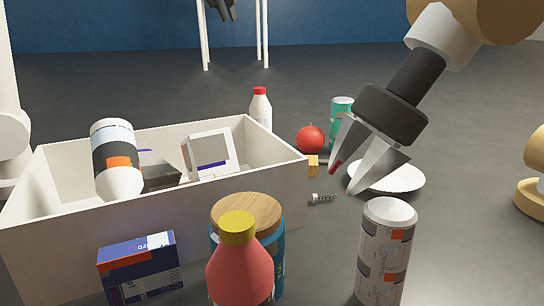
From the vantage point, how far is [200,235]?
434 mm

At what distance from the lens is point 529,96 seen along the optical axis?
124.5 cm

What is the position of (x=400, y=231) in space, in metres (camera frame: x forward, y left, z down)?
(0.302, -0.123, 0.076)

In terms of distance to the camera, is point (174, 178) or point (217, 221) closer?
point (217, 221)

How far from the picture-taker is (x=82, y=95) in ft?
4.60

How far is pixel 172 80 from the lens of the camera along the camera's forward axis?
1.68 metres

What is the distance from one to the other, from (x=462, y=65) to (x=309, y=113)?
76.5cm

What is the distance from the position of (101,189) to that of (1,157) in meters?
0.33

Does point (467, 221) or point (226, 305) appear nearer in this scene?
point (226, 305)

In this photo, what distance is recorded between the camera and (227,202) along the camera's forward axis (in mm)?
368

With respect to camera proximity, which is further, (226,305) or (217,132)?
(217,132)

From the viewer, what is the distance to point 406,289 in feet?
1.29

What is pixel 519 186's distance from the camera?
1.809 feet

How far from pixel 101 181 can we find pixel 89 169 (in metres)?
0.22

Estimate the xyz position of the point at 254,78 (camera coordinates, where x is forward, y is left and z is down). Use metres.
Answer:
(1.683, 0.096, -0.399)

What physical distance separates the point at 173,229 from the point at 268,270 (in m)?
0.19

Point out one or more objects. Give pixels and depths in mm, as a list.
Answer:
- can (384, 251): 314 mm
- bottle (240, 265): 252 mm
- bolt (322, 197): 569 mm

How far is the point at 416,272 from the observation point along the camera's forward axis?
418 millimetres
